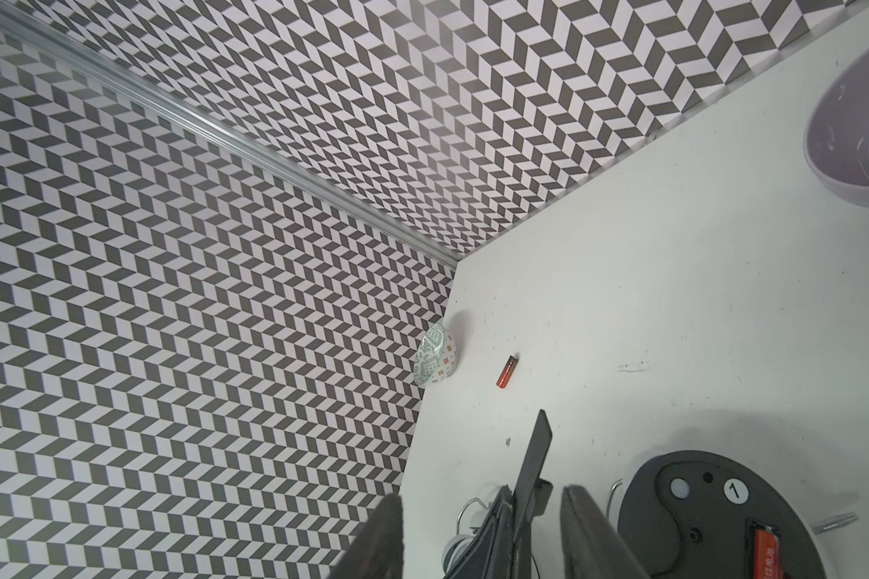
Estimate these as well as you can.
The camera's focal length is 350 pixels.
Side offset from my fingertips to the alarm? I need it in metres. Just the number. Count right as positive. -> +0.155
Side offset from my fingertips to the battery? I need it in metres. Just the number. Count right as positive. -> +0.069
In this picture, how far from the camera is the alarm? I need it in metres. Just the number. -> 0.212
In the wrist image, what vertical offset does the alarm have from the end effector's pointing axis? I need it in metres. Just the number. Use signs: + is up. -> -0.122
Tell me how much farther the gripper must advance to line up with the battery. I need it in metres. Just the number. -> 0.351
